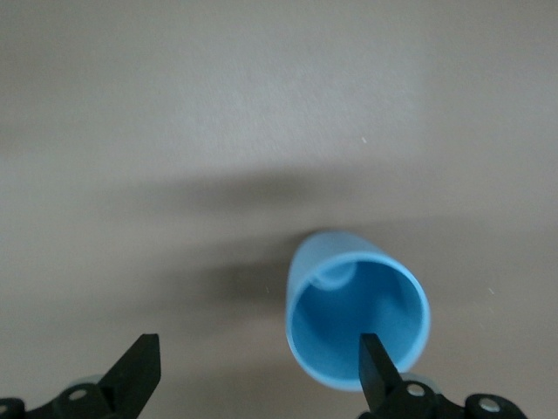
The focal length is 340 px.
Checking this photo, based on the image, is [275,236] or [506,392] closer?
[275,236]

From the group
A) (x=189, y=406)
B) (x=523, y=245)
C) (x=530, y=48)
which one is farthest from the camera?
(x=189, y=406)

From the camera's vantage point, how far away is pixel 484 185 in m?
0.27

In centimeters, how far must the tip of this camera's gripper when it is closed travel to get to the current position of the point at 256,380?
16.7

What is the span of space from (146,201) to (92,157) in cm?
5.2

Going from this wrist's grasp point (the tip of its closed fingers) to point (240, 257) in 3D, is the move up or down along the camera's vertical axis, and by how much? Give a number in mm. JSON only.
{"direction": "up", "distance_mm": 26}

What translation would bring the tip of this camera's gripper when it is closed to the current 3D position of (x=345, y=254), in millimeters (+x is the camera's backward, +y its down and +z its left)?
(-32, -38, -47)

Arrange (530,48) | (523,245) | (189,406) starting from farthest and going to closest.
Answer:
(189,406), (523,245), (530,48)

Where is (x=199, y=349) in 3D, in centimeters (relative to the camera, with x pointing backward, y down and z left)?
(-29.6, 12.0, 7.3)

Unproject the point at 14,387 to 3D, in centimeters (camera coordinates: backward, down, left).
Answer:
(-30.1, 15.5, 23.9)

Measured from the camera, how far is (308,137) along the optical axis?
262 mm

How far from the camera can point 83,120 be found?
25.4cm

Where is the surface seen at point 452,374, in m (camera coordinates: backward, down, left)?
(-0.310, 0.149, -0.158)

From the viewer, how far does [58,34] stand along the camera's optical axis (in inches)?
9.61

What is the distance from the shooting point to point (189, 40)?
0.803 ft

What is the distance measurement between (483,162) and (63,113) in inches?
12.95

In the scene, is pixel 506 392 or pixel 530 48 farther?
pixel 506 392

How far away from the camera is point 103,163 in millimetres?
262

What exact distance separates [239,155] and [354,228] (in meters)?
0.11

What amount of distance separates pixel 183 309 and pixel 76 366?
0.371 feet

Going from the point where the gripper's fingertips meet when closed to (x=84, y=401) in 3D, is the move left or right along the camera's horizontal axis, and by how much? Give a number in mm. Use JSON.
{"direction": "left", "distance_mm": 49}

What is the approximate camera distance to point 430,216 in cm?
27.8

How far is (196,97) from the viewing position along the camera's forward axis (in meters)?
0.25

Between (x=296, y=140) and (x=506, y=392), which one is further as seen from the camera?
(x=506, y=392)

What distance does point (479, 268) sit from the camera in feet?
0.95

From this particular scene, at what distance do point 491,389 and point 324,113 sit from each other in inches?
11.71

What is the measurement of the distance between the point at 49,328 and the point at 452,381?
36.5 centimetres
